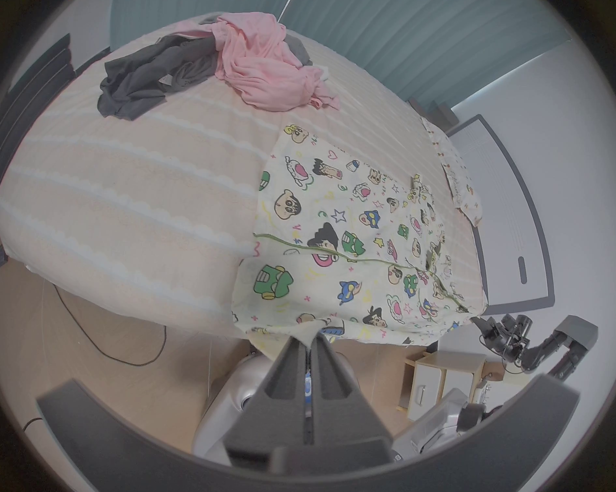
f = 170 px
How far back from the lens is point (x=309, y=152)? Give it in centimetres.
29.1 cm

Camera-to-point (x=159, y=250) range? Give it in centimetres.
15.3 cm

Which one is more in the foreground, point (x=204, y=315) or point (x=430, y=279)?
Point (x=204, y=315)

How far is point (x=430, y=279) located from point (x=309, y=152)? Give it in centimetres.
39.9 cm

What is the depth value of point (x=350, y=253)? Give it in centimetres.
26.1 cm

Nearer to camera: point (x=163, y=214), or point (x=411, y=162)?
Point (x=163, y=214)

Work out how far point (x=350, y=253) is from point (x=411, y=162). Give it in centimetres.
52.1 cm

